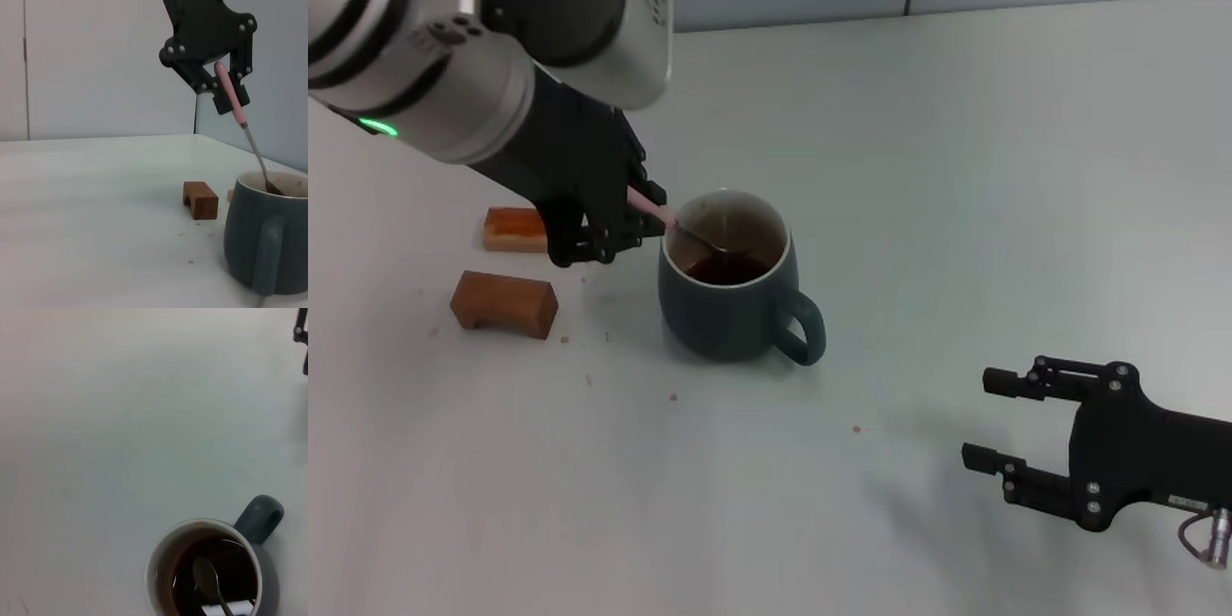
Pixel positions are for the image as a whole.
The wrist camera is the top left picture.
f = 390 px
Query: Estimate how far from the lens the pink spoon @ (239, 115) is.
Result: The camera is 0.361 m from the pink spoon @ (239, 115).
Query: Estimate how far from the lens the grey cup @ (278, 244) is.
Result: The camera is 0.287 m from the grey cup @ (278, 244).
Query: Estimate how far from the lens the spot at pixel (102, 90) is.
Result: The camera is 0.887 m from the spot at pixel (102, 90).
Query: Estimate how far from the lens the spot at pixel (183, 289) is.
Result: The camera is 0.329 m from the spot at pixel (183, 289).
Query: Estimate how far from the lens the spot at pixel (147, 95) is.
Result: The camera is 0.931 m from the spot at pixel (147, 95).
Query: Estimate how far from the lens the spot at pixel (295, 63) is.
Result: The camera is 0.718 m from the spot at pixel (295, 63).
